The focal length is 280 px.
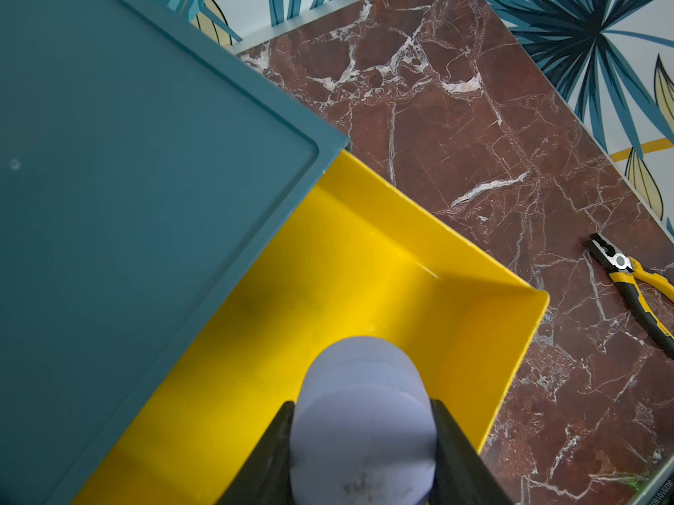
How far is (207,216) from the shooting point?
4.81 inches

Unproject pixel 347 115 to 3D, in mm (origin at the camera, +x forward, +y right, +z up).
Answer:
(387, 16, 175)

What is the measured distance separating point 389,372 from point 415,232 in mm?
102

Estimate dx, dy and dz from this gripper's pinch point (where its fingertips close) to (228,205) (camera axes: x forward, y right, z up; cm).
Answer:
(2.8, -5.3, 6.9)

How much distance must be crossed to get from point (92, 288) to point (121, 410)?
4.4 centimetres

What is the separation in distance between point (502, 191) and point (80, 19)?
418 millimetres

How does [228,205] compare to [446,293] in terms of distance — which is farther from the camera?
[446,293]

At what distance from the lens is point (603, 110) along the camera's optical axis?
0.421 metres

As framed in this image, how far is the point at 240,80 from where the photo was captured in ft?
0.435

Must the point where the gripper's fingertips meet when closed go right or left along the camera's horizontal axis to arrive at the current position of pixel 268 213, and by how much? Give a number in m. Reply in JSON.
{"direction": "left", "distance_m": 0.037}

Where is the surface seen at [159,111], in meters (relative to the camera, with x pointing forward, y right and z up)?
(0.132, -0.078, 0.059)

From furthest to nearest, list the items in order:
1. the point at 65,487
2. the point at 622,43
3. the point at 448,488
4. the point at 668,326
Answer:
the point at 622,43, the point at 668,326, the point at 65,487, the point at 448,488

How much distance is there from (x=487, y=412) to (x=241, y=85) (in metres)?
0.176

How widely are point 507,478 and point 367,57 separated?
53.5cm

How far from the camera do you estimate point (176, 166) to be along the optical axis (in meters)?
0.127

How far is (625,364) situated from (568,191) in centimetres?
22.4

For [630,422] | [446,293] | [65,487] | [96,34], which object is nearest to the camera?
[65,487]

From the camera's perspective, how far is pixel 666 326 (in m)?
0.339

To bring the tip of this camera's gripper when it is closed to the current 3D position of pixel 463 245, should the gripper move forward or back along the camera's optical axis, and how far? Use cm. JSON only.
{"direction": "forward", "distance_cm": 4.5}

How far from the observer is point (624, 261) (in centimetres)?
34.0

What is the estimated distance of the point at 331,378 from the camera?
0.244 ft

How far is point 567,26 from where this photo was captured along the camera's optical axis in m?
0.409

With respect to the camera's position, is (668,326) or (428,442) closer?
(428,442)

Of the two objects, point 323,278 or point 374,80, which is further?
point 374,80

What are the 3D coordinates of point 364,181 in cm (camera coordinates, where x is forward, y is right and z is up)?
(15.1, 1.5, 3.6)

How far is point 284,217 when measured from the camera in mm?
119

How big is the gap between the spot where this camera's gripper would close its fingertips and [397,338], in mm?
94
